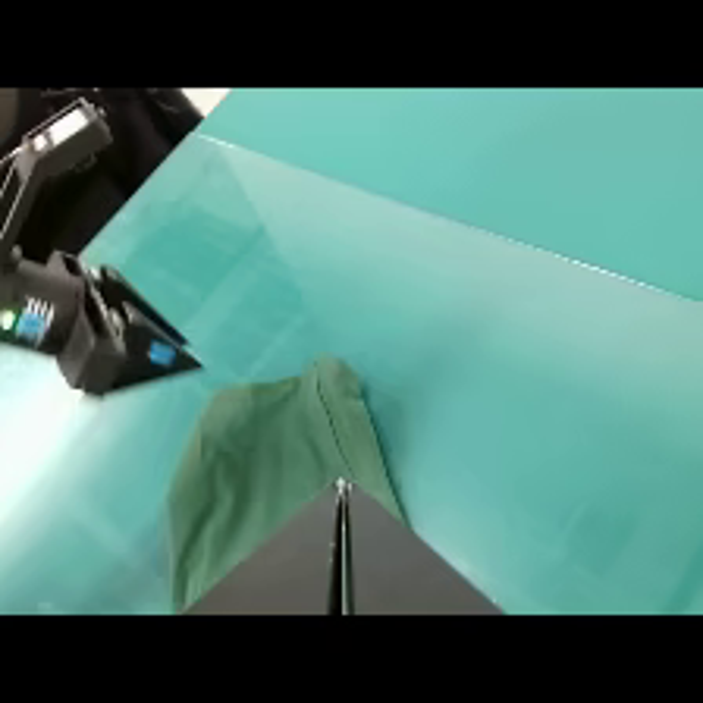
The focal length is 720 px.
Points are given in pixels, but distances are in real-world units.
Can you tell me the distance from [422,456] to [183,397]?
27.6cm

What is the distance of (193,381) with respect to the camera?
781mm

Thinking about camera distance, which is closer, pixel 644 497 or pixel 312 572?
pixel 312 572

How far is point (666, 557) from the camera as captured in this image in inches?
21.06

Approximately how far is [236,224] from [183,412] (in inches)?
10.24

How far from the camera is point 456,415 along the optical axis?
65.1cm

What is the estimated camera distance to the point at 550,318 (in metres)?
0.669

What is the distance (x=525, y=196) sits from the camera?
751 millimetres

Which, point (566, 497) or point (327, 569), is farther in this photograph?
point (566, 497)

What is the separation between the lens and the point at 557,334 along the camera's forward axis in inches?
25.94

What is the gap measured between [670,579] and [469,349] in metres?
0.259

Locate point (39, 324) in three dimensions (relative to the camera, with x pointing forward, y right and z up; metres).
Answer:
(0.577, -0.213, 0.053)

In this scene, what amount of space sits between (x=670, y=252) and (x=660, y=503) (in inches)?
9.70

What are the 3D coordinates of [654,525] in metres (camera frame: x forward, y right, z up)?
(0.548, 0.265, -0.103)

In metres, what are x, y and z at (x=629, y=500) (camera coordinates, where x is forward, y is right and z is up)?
(0.563, 0.253, -0.086)

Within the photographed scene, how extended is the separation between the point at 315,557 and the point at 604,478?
0.513 meters

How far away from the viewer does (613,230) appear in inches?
27.29

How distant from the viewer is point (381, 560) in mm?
122

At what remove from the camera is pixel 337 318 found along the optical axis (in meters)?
0.756

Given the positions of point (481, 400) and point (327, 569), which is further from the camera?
point (481, 400)

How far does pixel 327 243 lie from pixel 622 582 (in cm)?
46.6
